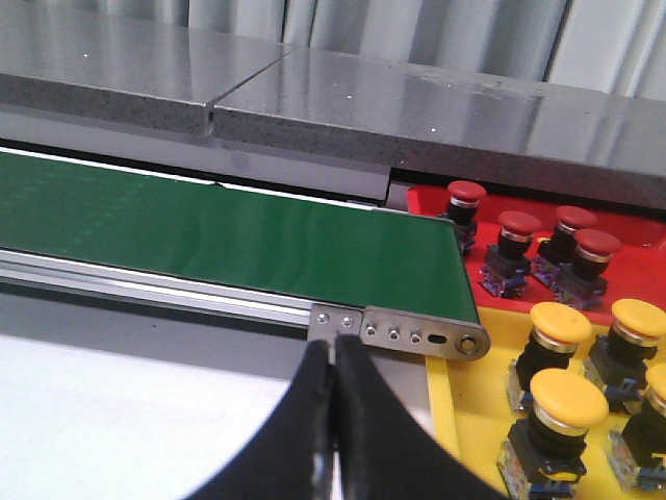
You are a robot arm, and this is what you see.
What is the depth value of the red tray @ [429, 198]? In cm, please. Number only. 62.8
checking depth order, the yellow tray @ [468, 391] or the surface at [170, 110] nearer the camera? yellow tray @ [468, 391]
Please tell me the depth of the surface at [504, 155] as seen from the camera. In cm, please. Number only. 58.5
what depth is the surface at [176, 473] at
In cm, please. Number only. 28.6
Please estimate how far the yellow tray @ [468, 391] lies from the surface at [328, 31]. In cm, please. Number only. 99.9
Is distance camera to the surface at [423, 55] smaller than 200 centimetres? yes
